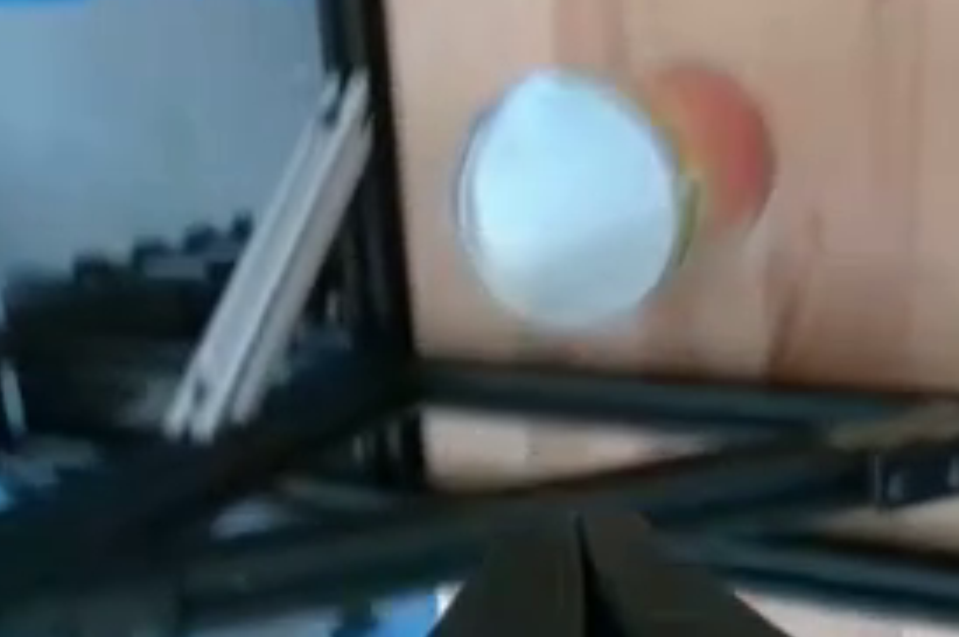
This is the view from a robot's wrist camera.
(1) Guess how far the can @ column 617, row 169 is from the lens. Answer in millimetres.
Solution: It's roughly 291 millimetres from the lens.
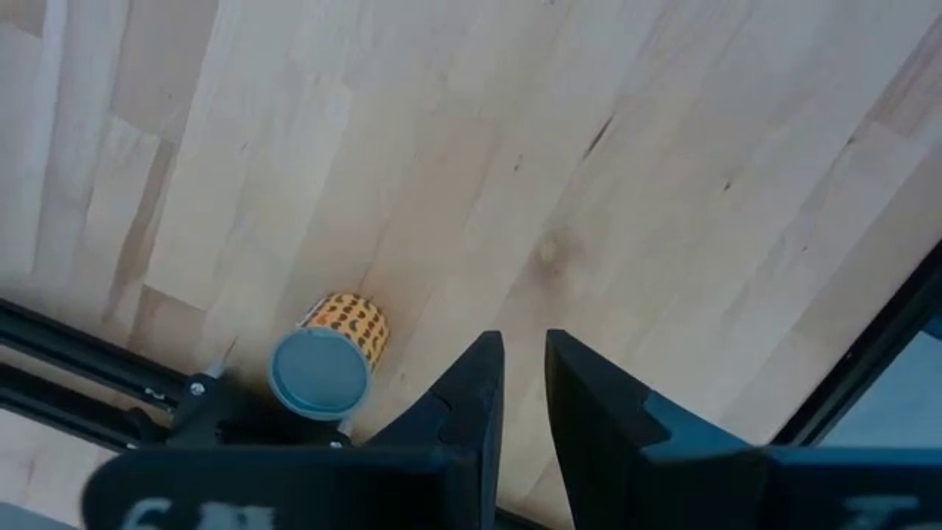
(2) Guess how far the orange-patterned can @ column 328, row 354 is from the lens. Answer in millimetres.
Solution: It's roughly 290 millimetres from the lens.
